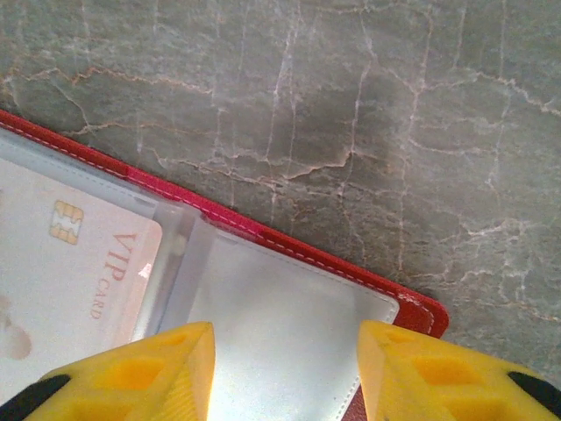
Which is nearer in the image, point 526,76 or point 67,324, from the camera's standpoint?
point 526,76

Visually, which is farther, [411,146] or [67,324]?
[67,324]

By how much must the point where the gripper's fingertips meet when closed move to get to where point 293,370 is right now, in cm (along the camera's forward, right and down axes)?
(1.2, 0.2, 1.5)

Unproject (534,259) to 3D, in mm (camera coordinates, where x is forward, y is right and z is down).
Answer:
(92, 68, 14)

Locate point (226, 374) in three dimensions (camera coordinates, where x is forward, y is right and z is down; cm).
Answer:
(10.8, -1.8, 5.3)

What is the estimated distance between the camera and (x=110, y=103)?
0.099m

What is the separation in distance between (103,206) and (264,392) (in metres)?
0.076

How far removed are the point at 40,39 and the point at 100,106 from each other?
2.5 centimetres

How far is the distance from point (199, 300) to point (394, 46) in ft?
0.294

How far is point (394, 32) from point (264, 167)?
48 mm

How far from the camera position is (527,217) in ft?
0.295

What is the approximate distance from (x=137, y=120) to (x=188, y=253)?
4.2 cm

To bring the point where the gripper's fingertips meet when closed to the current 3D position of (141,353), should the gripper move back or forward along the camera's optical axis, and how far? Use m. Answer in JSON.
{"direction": "back", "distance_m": 0.021}

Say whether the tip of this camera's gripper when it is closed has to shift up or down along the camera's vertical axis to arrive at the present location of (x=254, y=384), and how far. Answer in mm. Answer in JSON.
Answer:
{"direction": "down", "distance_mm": 21}

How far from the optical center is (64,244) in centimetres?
10.7

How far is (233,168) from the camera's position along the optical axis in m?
0.098

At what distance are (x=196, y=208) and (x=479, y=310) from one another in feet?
0.284

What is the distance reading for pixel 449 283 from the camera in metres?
0.097

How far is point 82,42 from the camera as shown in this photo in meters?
0.096

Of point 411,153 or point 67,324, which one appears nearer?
point 411,153

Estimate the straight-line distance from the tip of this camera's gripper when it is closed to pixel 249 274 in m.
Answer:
0.020

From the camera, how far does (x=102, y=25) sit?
9.4 cm

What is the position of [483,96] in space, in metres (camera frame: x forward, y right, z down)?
(0.085, 0.050, -0.028)

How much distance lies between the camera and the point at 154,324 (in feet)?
0.355

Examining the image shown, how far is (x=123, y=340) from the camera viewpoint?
0.361 ft
